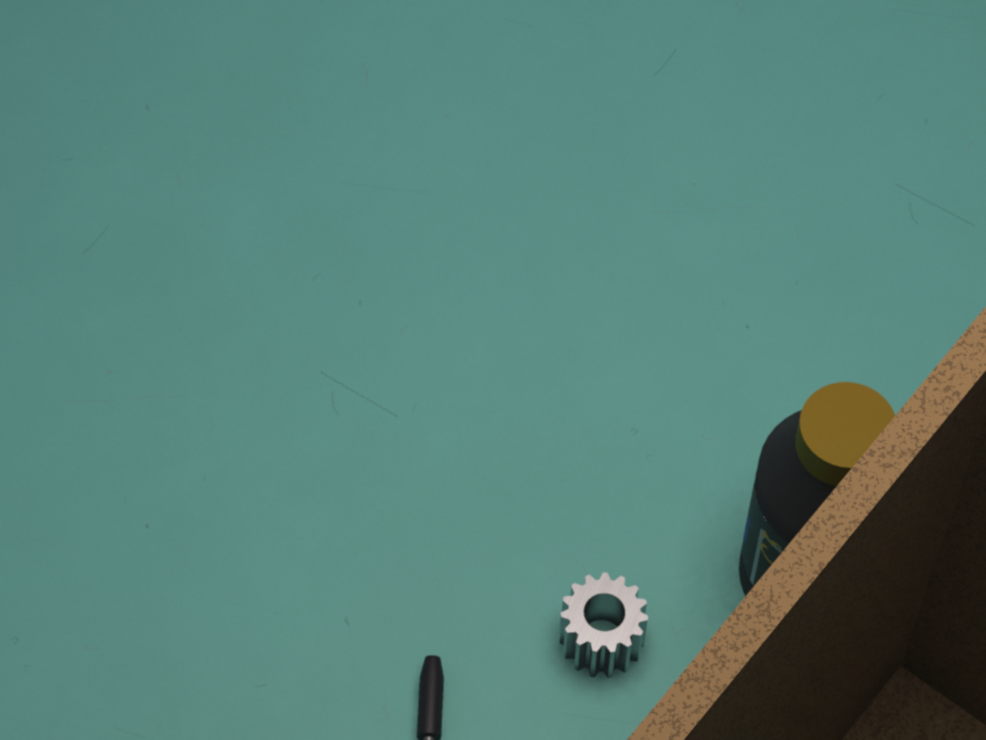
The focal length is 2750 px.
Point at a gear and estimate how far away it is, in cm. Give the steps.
Pixel: (605, 608)
Edge pixels: (596, 675), (609, 576)
Span in the image = sqrt((609 - 596)**2 + (675 - 576)**2) = 100 px
Physical span ~ 3.3 cm
Depth = focal length * physical span / span in the image = 2750 * 3.3 / 100 = 90.8 cm
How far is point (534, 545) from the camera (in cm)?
94.1
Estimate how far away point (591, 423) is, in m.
0.96
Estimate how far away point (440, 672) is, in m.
0.91
